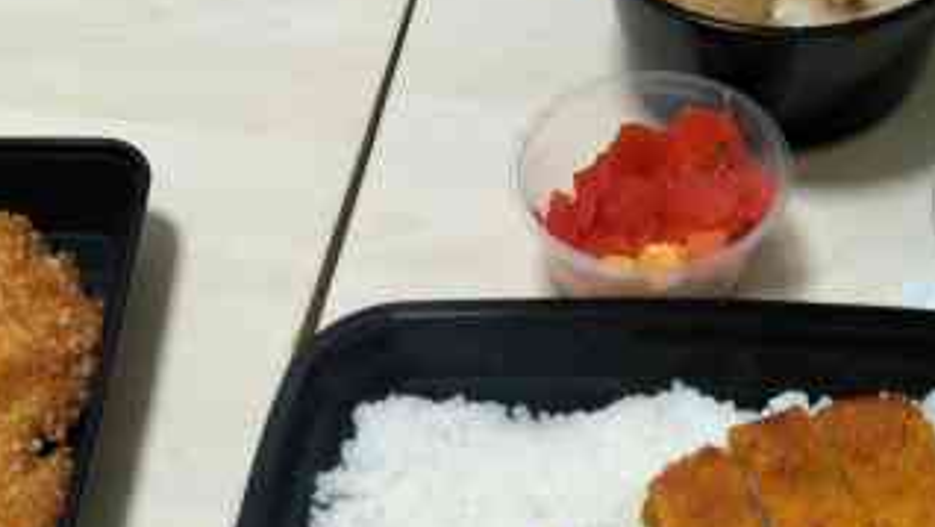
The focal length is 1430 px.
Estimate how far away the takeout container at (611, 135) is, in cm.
40.0
